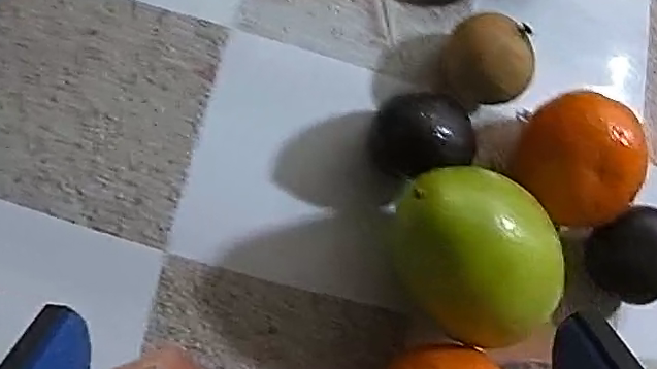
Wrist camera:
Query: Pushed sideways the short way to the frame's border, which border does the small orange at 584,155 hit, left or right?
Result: Right
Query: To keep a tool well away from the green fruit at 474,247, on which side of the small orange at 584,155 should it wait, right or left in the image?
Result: Right
